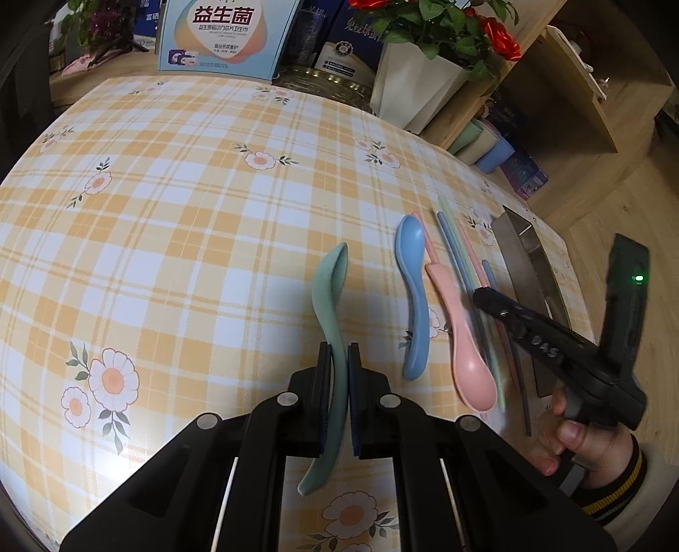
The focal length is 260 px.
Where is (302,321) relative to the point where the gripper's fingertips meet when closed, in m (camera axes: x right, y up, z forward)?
(-0.023, 0.009, 0.044)

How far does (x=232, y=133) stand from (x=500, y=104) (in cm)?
75.2

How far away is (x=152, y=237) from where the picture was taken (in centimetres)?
15.7

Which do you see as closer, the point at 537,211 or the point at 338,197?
the point at 338,197

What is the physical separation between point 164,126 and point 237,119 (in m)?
0.092

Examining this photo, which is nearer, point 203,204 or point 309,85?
point 203,204

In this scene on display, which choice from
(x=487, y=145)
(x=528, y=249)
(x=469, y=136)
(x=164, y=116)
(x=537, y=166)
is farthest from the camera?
(x=537, y=166)

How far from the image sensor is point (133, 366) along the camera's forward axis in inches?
4.55

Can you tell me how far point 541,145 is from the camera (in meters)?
0.556

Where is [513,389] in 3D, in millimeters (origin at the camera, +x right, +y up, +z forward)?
(193, -117, 222)

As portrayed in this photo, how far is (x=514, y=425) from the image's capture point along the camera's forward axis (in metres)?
0.200

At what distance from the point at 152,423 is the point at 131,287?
89 millimetres

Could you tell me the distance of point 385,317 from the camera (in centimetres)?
20.1

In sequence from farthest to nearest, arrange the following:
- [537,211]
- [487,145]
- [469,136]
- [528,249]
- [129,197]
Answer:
1. [537,211]
2. [487,145]
3. [469,136]
4. [528,249]
5. [129,197]

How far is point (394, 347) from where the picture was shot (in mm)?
192

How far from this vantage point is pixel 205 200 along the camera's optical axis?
188 mm

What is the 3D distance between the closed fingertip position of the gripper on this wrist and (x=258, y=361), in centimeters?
5.4

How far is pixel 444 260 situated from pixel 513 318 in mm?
122

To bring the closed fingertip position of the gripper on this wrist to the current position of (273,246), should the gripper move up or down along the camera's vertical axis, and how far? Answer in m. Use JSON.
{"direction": "up", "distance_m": 0.062}

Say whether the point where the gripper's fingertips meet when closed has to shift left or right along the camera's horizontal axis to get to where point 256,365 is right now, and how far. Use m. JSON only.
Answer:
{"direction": "left", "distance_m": 0.050}

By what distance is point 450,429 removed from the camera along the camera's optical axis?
0.064 m

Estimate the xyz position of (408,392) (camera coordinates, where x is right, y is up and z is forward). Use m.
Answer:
(0.053, -0.082, 0.178)

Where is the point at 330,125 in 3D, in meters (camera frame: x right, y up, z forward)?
(-0.010, 0.216, 0.315)

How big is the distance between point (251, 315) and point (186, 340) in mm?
46

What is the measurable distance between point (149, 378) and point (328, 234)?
0.574 ft

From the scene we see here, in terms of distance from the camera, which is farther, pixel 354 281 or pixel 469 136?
pixel 469 136

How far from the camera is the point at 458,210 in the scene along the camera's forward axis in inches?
13.12
